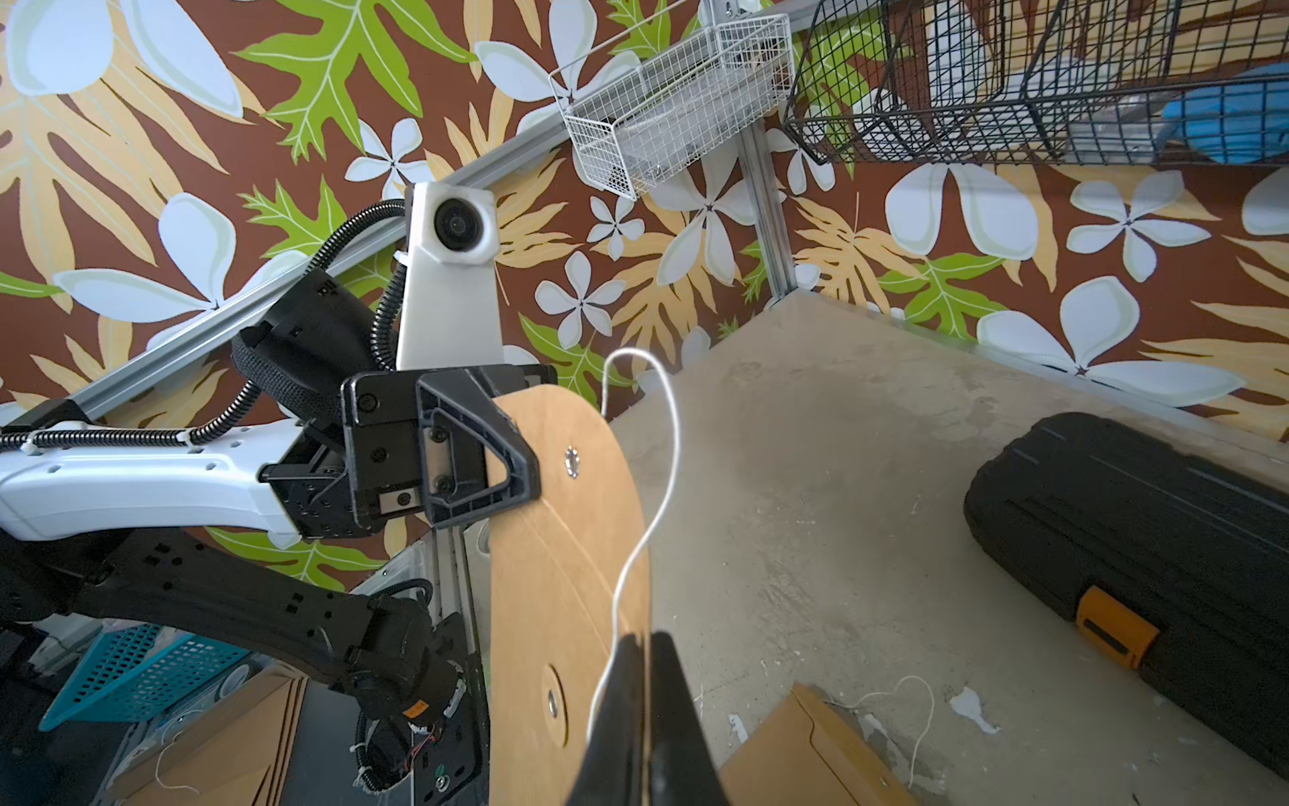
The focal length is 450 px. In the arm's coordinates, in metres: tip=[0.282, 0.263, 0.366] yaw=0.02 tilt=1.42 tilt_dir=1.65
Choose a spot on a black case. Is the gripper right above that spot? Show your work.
Black case: pixel (1153, 559)
Going straight down, the gripper lands: below the picture
Gap right in the picture ≈ 0.263 m
Gap up in the picture ≈ 0.148 m
Picture right, in the arm's axes = (cos(yaw), sin(yaw)) = (cos(0.02), sin(0.02)) = (1.000, 0.020)
Picture up, in the arm's axes = (-sin(yaw), cos(yaw)) = (-0.020, 1.000)
Move = gap right · picture right + gap up · picture up = 0.263 · (1.000, 0.020) + 0.148 · (-0.020, 1.000) = (0.260, 0.153) m
New position = tip + move = (0.282, 0.263) + (0.260, 0.153) = (0.542, 0.416) m
Distance to move = √(0.260² + 0.153²) = 0.302 m
Lined up (within 0.02 m)? 0.302 ≥ 0.02, so no
